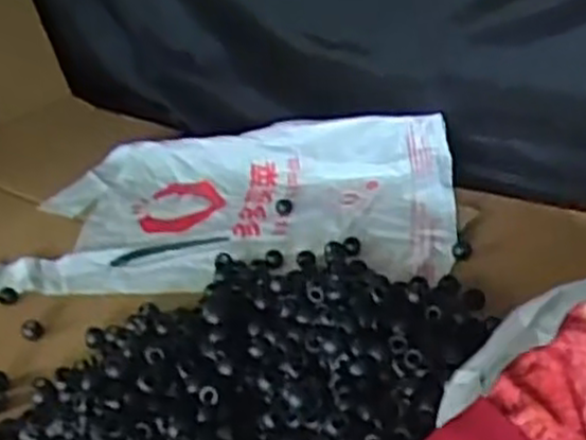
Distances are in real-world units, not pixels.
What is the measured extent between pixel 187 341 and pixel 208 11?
1.471 feet

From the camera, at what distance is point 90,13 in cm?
100.2

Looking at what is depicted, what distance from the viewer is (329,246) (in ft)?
2.206

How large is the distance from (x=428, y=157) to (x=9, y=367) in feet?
1.327

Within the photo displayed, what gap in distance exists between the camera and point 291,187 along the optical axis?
31.29 inches

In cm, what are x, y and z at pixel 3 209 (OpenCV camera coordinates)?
(-28.5, -1.0, 81.7)

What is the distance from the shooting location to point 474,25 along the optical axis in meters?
0.687

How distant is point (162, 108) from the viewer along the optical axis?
1.008 meters

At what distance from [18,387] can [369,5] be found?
1.526 feet

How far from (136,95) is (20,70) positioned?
0.179m

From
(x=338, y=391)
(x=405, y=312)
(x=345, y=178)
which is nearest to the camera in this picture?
(x=338, y=391)

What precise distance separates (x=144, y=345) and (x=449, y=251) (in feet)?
0.840

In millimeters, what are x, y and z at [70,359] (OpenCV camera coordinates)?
(-164, 103, 611)

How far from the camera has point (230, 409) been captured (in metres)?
0.517

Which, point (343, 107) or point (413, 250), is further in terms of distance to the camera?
point (343, 107)

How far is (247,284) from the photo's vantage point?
2.109 ft

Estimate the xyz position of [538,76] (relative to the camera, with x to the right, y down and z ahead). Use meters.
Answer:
(0.202, -0.118, 0.676)

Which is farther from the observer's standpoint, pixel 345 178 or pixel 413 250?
pixel 345 178

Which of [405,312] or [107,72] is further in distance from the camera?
[107,72]

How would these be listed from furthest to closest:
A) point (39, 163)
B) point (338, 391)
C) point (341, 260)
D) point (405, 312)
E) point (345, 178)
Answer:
point (39, 163) → point (345, 178) → point (341, 260) → point (405, 312) → point (338, 391)

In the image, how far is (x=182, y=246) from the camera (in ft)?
2.371

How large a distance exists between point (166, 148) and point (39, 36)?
0.320 meters

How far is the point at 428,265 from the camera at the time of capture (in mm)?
651
